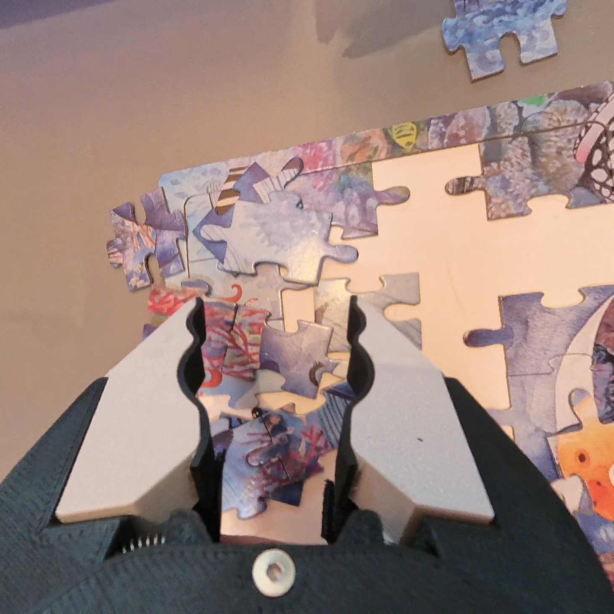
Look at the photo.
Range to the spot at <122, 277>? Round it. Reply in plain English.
In camera coordinates, the spot at <122, 277> has a depth of 0.18 meters.

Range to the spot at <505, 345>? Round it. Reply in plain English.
In camera coordinates, the spot at <505, 345> has a depth of 0.15 meters.

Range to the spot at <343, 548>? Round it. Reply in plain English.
In camera coordinates, the spot at <343, 548> has a depth of 0.05 meters.

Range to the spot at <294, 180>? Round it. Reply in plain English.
In camera coordinates, the spot at <294, 180> has a depth of 0.17 meters.

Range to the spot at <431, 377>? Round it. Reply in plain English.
In camera coordinates, the spot at <431, 377> has a depth of 0.09 meters.

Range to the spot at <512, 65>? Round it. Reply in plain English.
In camera coordinates, the spot at <512, 65> has a depth of 0.17 meters.

